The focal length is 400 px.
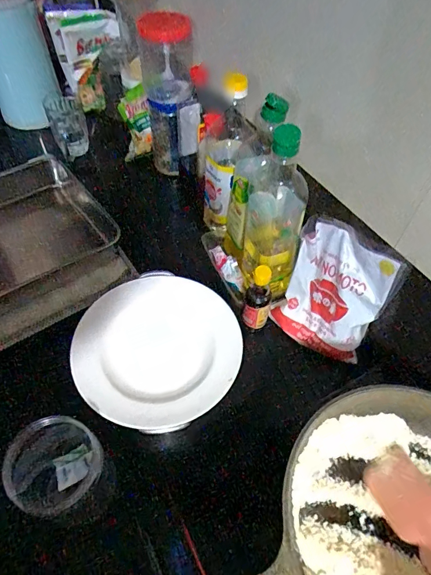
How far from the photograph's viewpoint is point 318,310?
0.614m

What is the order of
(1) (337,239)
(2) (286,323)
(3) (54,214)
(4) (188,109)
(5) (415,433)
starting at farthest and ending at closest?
(3) (54,214)
(4) (188,109)
(2) (286,323)
(1) (337,239)
(5) (415,433)

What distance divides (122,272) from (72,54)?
0.697 m

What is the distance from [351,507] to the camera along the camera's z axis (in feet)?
1.308

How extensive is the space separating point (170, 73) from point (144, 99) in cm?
7.1

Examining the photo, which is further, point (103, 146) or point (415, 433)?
point (103, 146)

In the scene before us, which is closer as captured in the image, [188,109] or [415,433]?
[415,433]

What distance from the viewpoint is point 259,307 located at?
61.0 cm

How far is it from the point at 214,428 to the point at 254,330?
16.3cm

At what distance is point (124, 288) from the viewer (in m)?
0.577

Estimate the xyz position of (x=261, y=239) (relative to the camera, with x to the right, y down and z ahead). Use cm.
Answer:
(7.3, -7.7, 64.1)

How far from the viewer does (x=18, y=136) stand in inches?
42.04

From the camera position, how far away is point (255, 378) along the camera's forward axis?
646 mm

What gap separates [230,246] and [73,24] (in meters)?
0.650

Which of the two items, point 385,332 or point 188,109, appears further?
point 188,109

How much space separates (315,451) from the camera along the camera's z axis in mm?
410

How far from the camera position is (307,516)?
39.1cm

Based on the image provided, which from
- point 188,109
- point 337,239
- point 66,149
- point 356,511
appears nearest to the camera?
point 356,511

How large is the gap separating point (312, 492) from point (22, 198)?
2.451 ft

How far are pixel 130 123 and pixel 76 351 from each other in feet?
1.804

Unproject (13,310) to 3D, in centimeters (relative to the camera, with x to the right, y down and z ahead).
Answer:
(-31.7, 3.6, 62.5)

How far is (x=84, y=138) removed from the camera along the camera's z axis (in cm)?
91.0

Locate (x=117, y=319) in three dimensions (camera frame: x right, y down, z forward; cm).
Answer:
(-13.6, 4.5, 55.5)
